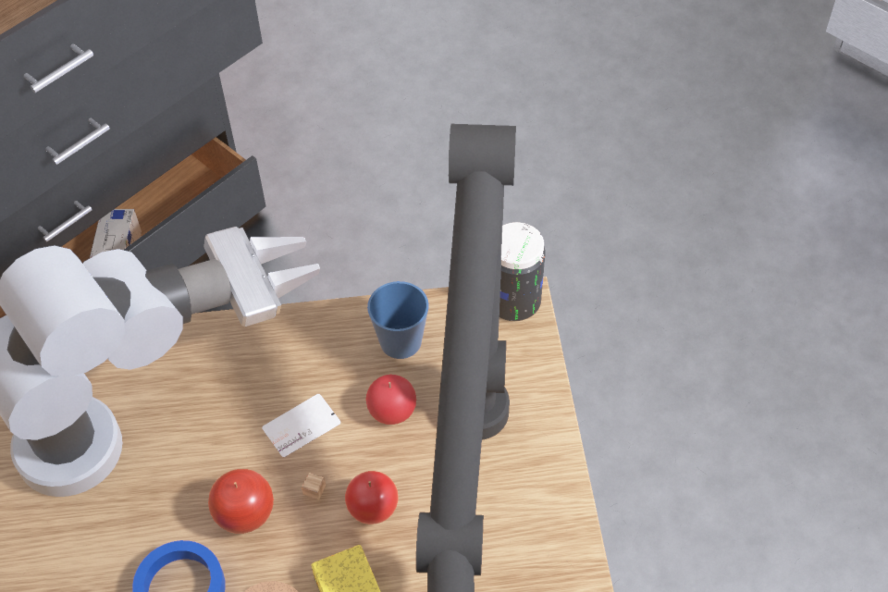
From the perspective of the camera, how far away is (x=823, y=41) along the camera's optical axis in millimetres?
2844

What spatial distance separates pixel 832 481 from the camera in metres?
2.169

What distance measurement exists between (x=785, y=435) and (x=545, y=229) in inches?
25.23

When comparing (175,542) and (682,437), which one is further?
(682,437)

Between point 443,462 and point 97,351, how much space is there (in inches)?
15.86

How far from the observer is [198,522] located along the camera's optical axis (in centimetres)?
146.5

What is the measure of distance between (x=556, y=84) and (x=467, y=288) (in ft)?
5.227

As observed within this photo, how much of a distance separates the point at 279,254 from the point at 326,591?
0.440 meters

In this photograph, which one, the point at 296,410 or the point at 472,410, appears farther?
the point at 296,410

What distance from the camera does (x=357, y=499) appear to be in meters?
1.422

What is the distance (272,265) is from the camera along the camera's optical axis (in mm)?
2474

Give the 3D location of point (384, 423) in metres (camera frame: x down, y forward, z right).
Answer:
(0.158, 1.518, -0.074)

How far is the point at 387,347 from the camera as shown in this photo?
5.179 ft

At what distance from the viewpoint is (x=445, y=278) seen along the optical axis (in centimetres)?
244.8

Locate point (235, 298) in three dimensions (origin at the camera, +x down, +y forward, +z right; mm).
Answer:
(3, 1496, -256)

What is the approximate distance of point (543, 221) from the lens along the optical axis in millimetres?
2533

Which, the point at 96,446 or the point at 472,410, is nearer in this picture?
the point at 472,410
